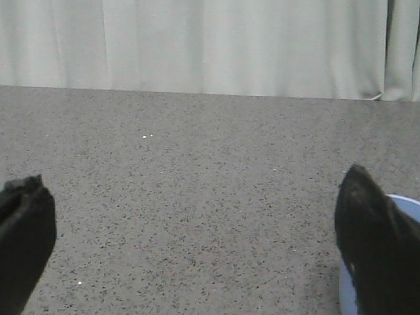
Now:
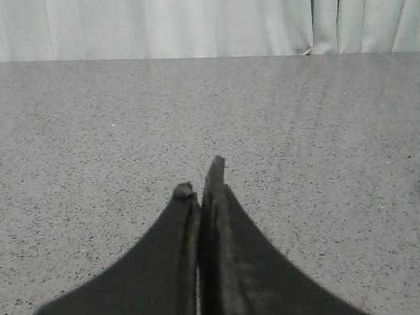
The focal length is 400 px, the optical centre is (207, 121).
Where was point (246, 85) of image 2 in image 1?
[307, 134]
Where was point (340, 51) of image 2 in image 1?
[414, 99]
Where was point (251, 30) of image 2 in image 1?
[315, 71]
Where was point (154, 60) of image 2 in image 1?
[208, 95]
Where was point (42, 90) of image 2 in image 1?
[93, 124]
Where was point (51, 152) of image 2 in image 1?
[96, 201]
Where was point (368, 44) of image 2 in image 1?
out of view
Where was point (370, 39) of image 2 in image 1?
out of view
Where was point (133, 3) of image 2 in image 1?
[192, 37]
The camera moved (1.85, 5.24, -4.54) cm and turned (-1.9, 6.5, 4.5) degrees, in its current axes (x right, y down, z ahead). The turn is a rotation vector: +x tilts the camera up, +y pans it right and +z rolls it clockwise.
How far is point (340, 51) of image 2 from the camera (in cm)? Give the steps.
In image 1: (414, 99)
Lens distortion: small
Corrected for the turn = (414, 99) rotated by (1.9, -6.5, -4.5) degrees = (357, 73)
Parallax in y = 73 − 51 = 22 px
Pixels from centre = 73 − 121 = -48 px
Depth = (focal length × move down − pixels from centre × move ahead) ÷ parallax = (400 × 5.24 − (-48) × (-4.54)) ÷ 22 = (2096 − 217.92) ÷ 22 = 1878.08 ÷ 22 = 85.4 cm
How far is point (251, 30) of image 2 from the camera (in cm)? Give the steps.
In image 1: (315, 71)
Lens distortion: small
Corrected for the turn = (315, 71) rotated by (1.9, -6.5, -4.5) degrees = (263, 52)
Parallax in y = 52 − 30 = 22 px
Pixels from centre = 52 − 121 = -69 px
Depth = (focal length × move down − pixels from centre × move ahead) ÷ parallax = (400 × 5.24 − (-69) × (-4.54)) ÷ 22 = (2096 − 313.26) ÷ 22 = 1782.74 ÷ 22 = 81.0 cm
